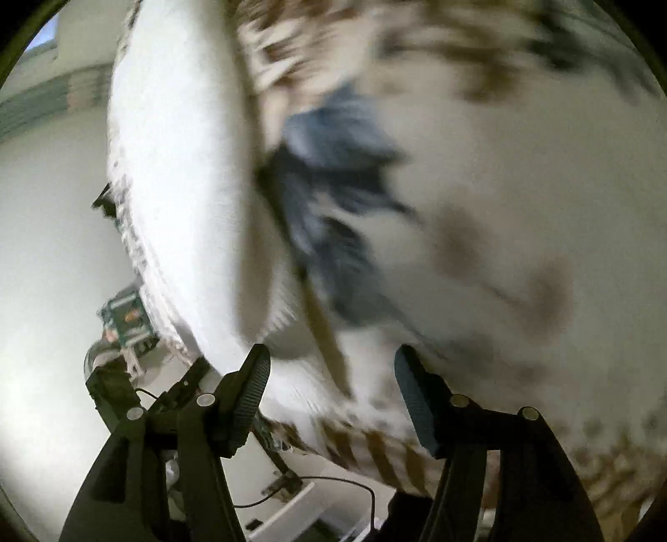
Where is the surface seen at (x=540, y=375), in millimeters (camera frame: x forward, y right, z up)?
(80, 93, -43)

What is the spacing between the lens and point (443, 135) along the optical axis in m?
0.067

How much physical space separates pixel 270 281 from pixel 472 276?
107 millimetres

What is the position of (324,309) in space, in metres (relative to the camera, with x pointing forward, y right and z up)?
(0.139, -0.005, -0.016)

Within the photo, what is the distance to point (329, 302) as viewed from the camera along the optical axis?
13.4cm

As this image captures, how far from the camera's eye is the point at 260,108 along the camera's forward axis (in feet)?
0.348

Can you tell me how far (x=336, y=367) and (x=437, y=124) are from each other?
0.472ft

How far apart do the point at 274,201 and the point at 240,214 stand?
23 mm

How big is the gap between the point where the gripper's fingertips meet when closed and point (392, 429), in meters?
0.084

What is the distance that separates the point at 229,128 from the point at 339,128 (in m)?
0.071

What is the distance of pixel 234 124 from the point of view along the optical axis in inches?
4.48

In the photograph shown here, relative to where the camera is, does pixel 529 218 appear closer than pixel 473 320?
Yes

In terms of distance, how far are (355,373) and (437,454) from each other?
88mm

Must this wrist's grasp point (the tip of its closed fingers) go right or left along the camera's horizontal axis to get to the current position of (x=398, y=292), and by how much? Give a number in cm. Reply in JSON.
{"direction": "right", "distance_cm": 2.7}

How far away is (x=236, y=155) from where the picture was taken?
121mm

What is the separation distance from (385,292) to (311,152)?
0.230ft

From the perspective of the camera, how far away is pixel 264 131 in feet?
0.366

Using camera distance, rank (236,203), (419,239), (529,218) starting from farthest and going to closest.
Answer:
(236,203), (419,239), (529,218)

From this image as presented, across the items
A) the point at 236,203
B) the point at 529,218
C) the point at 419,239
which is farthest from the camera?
the point at 236,203

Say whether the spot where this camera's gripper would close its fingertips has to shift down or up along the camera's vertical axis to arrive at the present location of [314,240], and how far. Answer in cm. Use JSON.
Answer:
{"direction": "up", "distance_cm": 5.6}

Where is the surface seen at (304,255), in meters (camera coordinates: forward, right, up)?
(0.131, -0.015, 0.012)

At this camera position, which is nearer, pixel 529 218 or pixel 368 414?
pixel 529 218

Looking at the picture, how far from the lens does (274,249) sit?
13.8cm

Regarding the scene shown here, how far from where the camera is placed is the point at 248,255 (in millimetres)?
141

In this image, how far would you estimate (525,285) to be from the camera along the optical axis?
0.072m

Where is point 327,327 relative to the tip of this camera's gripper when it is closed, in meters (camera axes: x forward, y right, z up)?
(0.015, -0.005, 0.009)

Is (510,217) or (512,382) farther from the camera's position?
(512,382)
